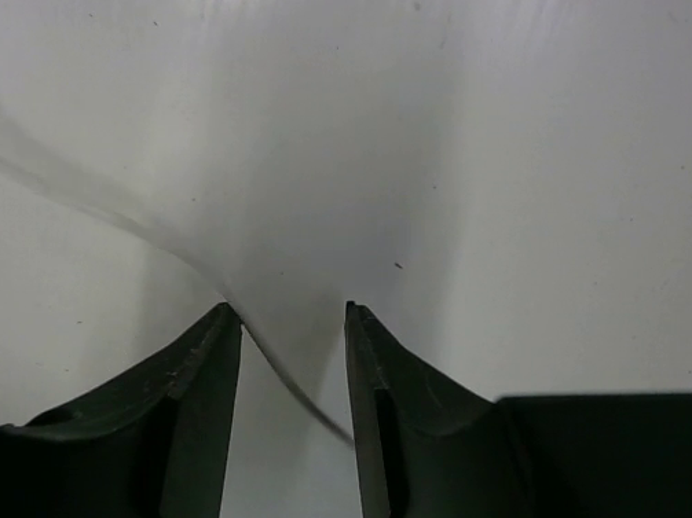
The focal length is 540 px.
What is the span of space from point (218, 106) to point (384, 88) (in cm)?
4.3

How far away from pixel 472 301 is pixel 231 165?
8.1 cm

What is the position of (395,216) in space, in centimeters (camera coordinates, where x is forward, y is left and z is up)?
(15.1, -1.4, 1.2)

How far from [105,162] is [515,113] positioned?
0.355 feet

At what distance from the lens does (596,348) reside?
0.175 meters

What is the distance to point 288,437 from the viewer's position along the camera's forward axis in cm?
17.7

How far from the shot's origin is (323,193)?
5.75 inches

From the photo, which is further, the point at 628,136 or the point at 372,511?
the point at 628,136

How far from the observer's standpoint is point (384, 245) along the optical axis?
0.504ft

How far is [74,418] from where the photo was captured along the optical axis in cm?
7.0

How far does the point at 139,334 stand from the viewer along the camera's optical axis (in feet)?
0.517

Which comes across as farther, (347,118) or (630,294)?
(630,294)

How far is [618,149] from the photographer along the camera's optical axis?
0.149m

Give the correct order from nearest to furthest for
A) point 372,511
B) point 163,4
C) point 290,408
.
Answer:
point 372,511 < point 163,4 < point 290,408

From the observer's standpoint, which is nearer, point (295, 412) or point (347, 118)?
point (347, 118)

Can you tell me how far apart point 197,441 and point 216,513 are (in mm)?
30

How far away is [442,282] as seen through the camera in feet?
0.525

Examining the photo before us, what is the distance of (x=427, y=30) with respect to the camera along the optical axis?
0.132 m

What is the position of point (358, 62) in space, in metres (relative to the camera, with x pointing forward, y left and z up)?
(0.134, -0.003, 0.049)

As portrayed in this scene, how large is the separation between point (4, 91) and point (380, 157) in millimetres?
96

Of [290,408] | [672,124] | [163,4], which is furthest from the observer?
[290,408]

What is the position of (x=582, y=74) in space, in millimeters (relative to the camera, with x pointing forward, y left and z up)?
(140, -61, 47)
